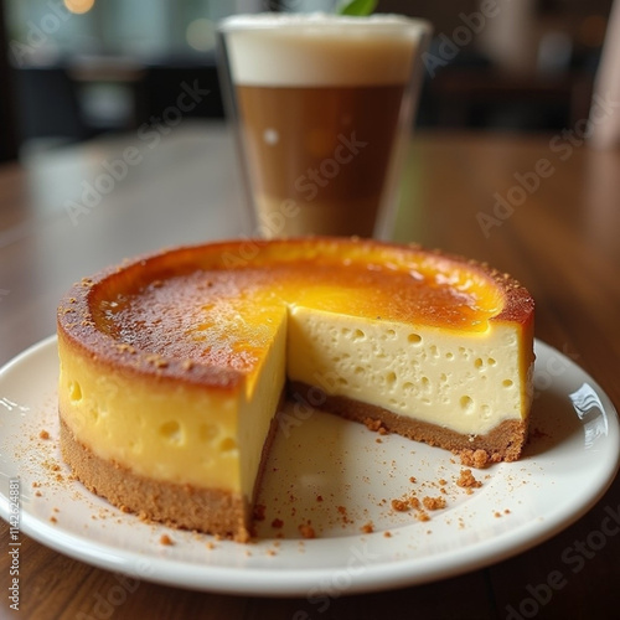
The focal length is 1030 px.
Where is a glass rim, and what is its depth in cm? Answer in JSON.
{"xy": [321, 22], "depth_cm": 42.5}
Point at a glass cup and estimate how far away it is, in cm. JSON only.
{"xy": [323, 118], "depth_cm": 43.5}
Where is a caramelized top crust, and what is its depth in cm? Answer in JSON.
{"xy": [256, 294], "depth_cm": 35.5}
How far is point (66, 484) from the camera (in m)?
0.29
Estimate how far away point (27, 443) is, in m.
0.30
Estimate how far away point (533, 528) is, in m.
0.26
